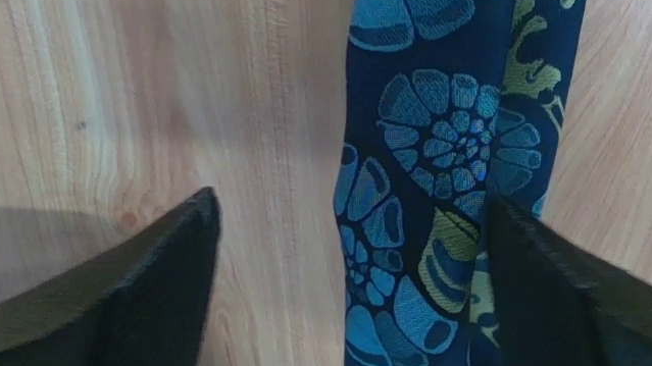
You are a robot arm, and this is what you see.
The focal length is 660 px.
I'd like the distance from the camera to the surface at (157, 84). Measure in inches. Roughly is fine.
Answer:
7
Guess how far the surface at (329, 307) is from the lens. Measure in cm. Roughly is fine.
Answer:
21
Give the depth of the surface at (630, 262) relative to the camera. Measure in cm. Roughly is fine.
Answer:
18
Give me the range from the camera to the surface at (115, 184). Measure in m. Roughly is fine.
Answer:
0.20
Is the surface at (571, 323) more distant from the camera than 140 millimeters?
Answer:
no
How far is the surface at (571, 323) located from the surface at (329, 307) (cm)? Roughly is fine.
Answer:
13
